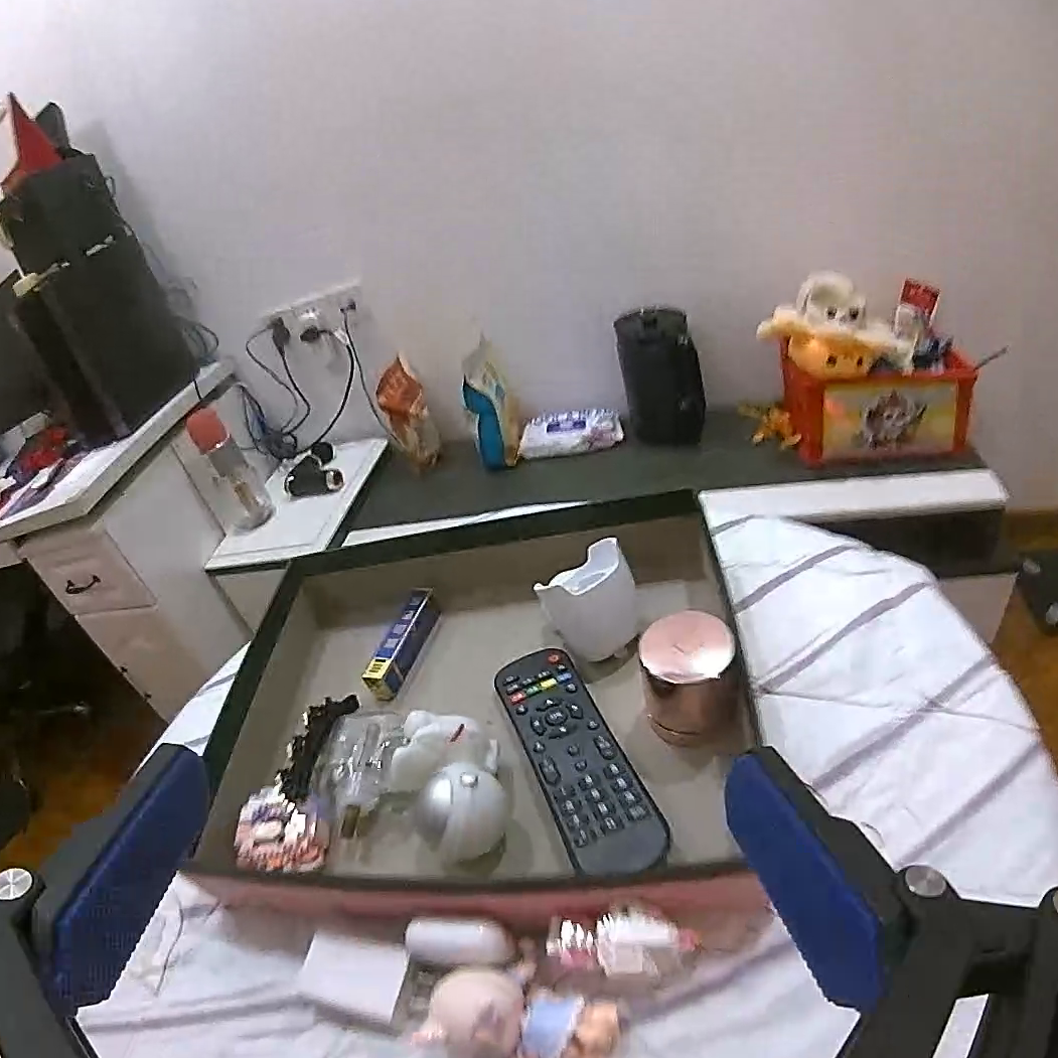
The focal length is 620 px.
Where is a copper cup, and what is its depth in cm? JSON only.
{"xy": [689, 651], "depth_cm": 27.0}
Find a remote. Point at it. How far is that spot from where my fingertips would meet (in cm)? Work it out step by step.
Where the fingertips would meet: at (468, 747), depth ≈ 12.9 cm
Remote: at (611, 824), depth ≈ 25.1 cm
Forward = object depth - fingertip depth = 25.1 - 12.9 = 12.2 cm
Right of the fingertips ≈ 6.4 cm
Down from the fingertips ≈ 7.2 cm
Total distance = √(forward² + right² + down²) = √(12.2² + 6.4² + 7.2²) = 15.5 cm
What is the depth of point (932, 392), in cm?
74.0
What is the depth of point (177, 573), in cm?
110.8
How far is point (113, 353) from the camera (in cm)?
100.3
